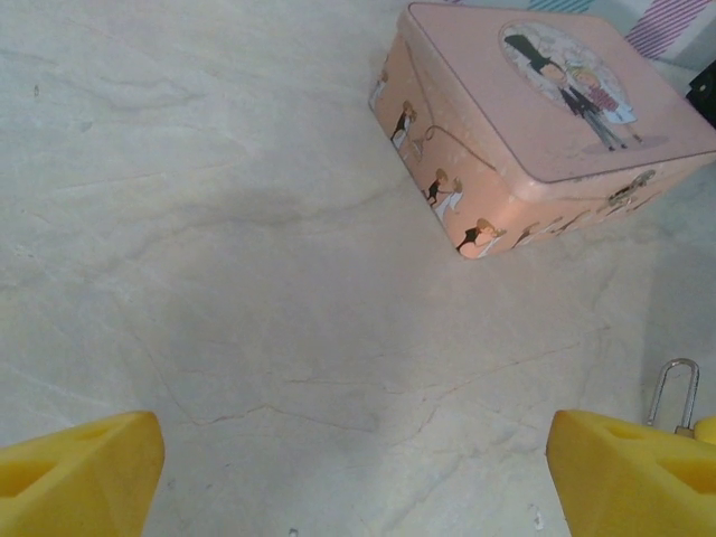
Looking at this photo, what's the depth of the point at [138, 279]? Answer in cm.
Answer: 24.2 cm.
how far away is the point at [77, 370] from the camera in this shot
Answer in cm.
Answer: 21.0 cm.
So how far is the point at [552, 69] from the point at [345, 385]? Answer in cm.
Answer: 27.9 cm.
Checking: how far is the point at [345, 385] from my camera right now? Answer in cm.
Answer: 24.7 cm.
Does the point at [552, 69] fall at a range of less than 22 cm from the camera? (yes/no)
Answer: No.
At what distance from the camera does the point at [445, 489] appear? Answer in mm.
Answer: 235 mm.
